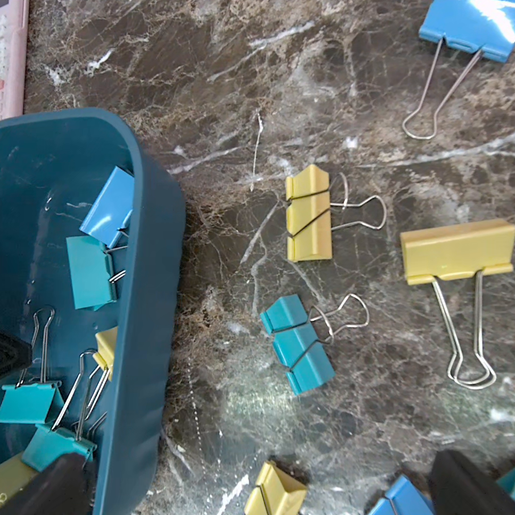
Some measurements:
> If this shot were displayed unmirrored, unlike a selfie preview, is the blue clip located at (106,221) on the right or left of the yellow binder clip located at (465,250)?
Left.
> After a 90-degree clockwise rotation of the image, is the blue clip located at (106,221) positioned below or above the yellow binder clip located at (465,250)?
Above.
